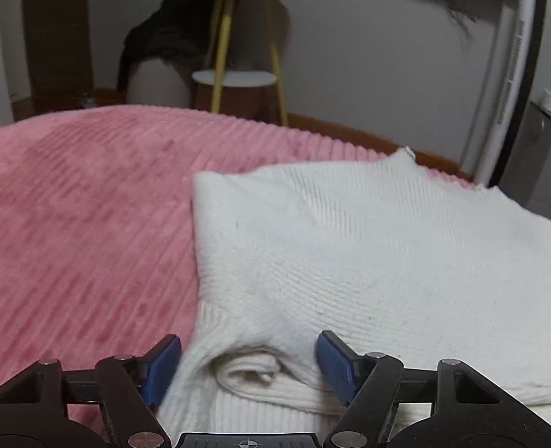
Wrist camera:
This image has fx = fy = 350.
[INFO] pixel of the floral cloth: Floral cloth not found.
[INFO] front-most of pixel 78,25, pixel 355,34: Pixel 355,34.
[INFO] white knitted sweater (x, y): 384,252
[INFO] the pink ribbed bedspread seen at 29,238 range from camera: 21 centimetres.
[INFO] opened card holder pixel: No opened card holder in this image.
